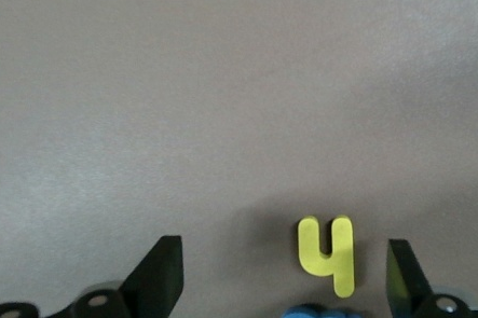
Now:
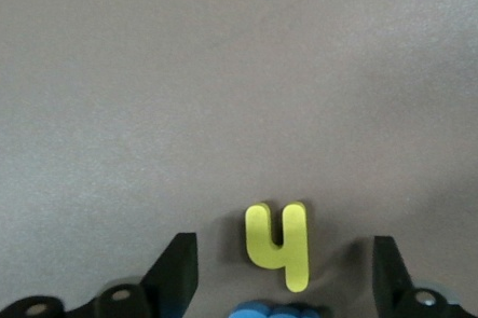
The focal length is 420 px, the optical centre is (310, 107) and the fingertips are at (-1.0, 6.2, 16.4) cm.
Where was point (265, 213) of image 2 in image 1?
[316, 226]
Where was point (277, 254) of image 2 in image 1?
[326, 263]
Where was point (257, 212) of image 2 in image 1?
[308, 225]
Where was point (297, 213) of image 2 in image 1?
[344, 226]
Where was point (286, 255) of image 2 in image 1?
[334, 264]
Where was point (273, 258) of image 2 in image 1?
[323, 266]
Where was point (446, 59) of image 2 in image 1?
[455, 75]
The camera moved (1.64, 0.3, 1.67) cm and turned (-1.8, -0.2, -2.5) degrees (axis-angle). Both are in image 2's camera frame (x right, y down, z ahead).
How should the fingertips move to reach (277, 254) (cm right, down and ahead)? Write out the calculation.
Same point in image 1: (326, 263)
Lens distortion: small
With the camera's turn undone = (326, 263) rotated by (1.8, 0.2, 2.5) degrees = (321, 249)
Disparity in x = 321 - 277 = 44 px
Pixels from centre = 321 - 310 = 11 px
Depth = (focal length * move right - pixels from centre * move ahead) / disparity = (420 * 1.64 - 11 * 1.67) / 44 = (688.8 - 18.37) / 44 = 670.43 / 44 = 15.2 cm
Right of the camera = (x - centre x) * depth / focal length = (277 - 310) * 15.2 / 420 = -1.2 cm
Down from the camera = (y - centre y) * depth / focal length = (254 - 107) * 15.2 / 420 = 5.3 cm
Offset = (right, down, depth) - fingertips = (-1.2, 5.3, 15.2) - (-1.0, 6.2, 16.4) = (-0.2, -0.9, -1.2) cm
Between the fingers? yes
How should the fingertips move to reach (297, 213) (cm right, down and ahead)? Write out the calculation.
Same point in image 1: (344, 226)
Lens distortion: small
With the camera's turn undone = (344, 226) rotated by (1.8, 0.2, 2.5) degrees = (340, 213)
Disparity in x = 340 - 297 = 43 px
Pixels from centre = 340 - 310 = 30 px
Depth = (focal length * move right - pixels from centre * move ahead) / disparity = (420 * 1.64 - 30 * 1.67) / 43 = (688.8 - 50.1) / 43 = 638.7 / 43 = 14.9 cm
Right of the camera = (x - centre x) * depth / focal length = (297 - 310) * 14.9 / 420 = -0.5 cm
Down from the camera = (y - centre y) * depth / focal length = (213 - 107) * 14.9 / 420 = 3.8 cm
Offset = (right, down, depth) - fingertips = (-0.5, 3.8, 14.9) - (-1.0, 6.2, 16.4) = (0.5, -2.4, -1.5) cm
Between the fingers? no
